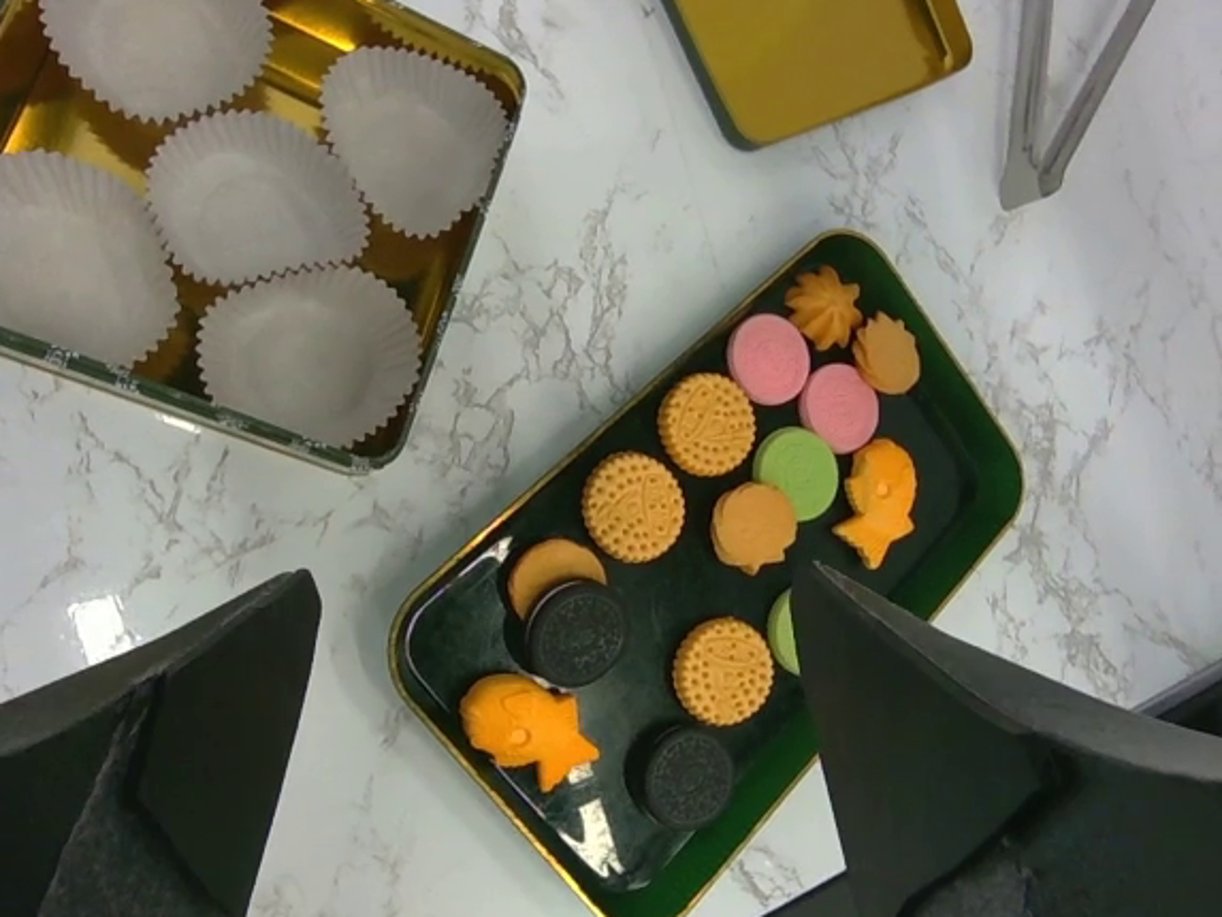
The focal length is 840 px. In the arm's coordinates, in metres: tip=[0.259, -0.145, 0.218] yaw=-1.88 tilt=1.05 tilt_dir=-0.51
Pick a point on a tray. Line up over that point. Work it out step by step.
Tray: at (638, 871)
Where the gripper would land: (388, 585)
Error right in the picture ≈ 0.113 m
Error up in the picture ≈ -0.126 m
Picture right, in the arm's axes = (cos(yaw), sin(yaw)) = (cos(-1.88), sin(-1.88)) = (-0.304, -0.953)
Picture up, in the arm's axes = (-sin(yaw), cos(yaw)) = (0.953, -0.304)
Move = error right × picture right + error up × picture up = 0.113 × (-0.304, -0.953) + (-0.126) × (0.953, -0.304) = (-0.154, -0.069) m
Goal = tip + move = (0.259, -0.145) + (-0.154, -0.069) = (0.105, -0.214) m
Length of the move = √((-0.154)² + (-0.069)²) = 0.169 m
Lined up before the move (within 0.02 m)? 0.169 ≥ 0.02, so no
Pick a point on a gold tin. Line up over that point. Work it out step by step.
Gold tin: at (798, 47)
Where the gripper would land: (388, 585)
Error right in the picture ≈ 0.206 m
Error up in the picture ≈ 0.281 m
Picture right, in the arm's axes = (cos(yaw), sin(yaw)) = (cos(-1.88), sin(-1.88)) = (-0.304, -0.953)
Picture up, in the arm's axes = (-sin(yaw), cos(yaw)) = (0.953, -0.304)
Move = error right × picture right + error up × picture up = 0.206 × (-0.304, -0.953) + 0.281 × (0.953, -0.304) = (0.205, -0.282) m
Goal = tip + move = (0.259, -0.145) + (0.205, -0.282) = (0.464, -0.427) m
Length of the move = √(0.205² + (-0.282)²) = 0.349 m
Lined up before the move (within 0.02 m)? 0.349 ≥ 0.02, so no
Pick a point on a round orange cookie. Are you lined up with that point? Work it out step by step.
Round orange cookie: at (634, 497)
Where the gripper would land: (388, 585)
Error right in the picture ≈ 0.104 m
Error up in the picture ≈ 0.039 m
Picture right, in the arm's axes = (cos(yaw), sin(yaw)) = (cos(-1.88), sin(-1.88)) = (-0.304, -0.953)
Picture up, in the arm's axes = (-sin(yaw), cos(yaw)) = (0.953, -0.304)
Move = error right × picture right + error up × picture up = 0.104 × (-0.304, -0.953) + 0.039 × (0.953, -0.304) = (0.006, -0.111) m
Goal = tip + move = (0.259, -0.145) + (0.006, -0.111) = (0.265, -0.256) m
Length of the move = √(0.006² + (-0.111)²) = 0.111 m
Lined up (within 0.02 m)? 0.111 ≥ 0.02, so no
